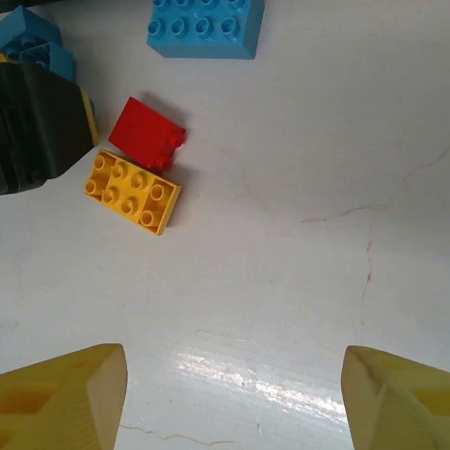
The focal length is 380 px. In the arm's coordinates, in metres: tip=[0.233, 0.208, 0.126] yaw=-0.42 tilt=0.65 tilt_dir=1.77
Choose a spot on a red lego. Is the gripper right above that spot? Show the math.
Red lego: at (148, 137)
Spot straight below the gripper: (321, 302)
Gap right in the image ≈ -0.099 m
Gap up in the image ≈ 0.094 m
Image right, in the arm's axes = (cos(yaw), sin(yaw)) = (cos(-0.42), sin(-0.42)) = (0.913, -0.408)
Image up, in the arm's axes = (-sin(yaw), cos(yaw)) = (0.408, 0.913)
Move = gap right × image right + gap up × image up = -0.099 × (0.913, -0.408) + 0.094 × (0.408, 0.913) = (-0.052, 0.126) m
Target = tip + move = (0.233, 0.208) + (-0.052, 0.126) = (0.181, 0.334) m
Length of the move = √((-0.052)² + 0.126²) = 0.136 m
Lined up (within 0.02 m)? 0.136 ≥ 0.02, so no
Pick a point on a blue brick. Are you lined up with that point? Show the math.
Blue brick: at (189, 26)
Spot straight below the gripper: (321, 302)
Gap right in the image ≈ -0.069 m
Gap up in the image ≈ 0.152 m
Image right, in the arm's axes = (cos(yaw), sin(yaw)) = (cos(-0.42), sin(-0.42)) = (0.913, -0.408)
Image up, in the arm's axes = (-sin(yaw), cos(yaw)) = (0.408, 0.913)
Move = gap right × image right + gap up × image up = -0.069 × (0.913, -0.408) + 0.152 × (0.408, 0.913) = (-0.001, 0.167) m
Target = tip + move = (0.233, 0.208) + (-0.001, 0.167) = (0.232, 0.375) m
Length of the move = √((-0.001)² + 0.167²) = 0.167 m
Lined up (within 0.02 m)? 0.167 ≥ 0.02, so no
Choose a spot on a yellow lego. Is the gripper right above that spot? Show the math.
Yellow lego: at (140, 195)
Spot straight below the gripper: (321, 302)
Gap right in the image ≈ -0.102 m
Gap up in the image ≈ 0.059 m
Image right, in the arm's axes = (cos(yaw), sin(yaw)) = (cos(-0.42), sin(-0.42)) = (0.913, -0.408)
Image up, in the arm's axes = (-sin(yaw), cos(yaw)) = (0.408, 0.913)
Move = gap right × image right + gap up × image up = -0.102 × (0.913, -0.408) + 0.059 × (0.408, 0.913) = (-0.069, 0.095) m
Target = tip + move = (0.233, 0.208) + (-0.069, 0.095) = (0.164, 0.303) m
Length of the move = √((-0.069)² + 0.095²) = 0.117 m
Lined up (within 0.02 m)? 0.117 ≥ 0.02, so no
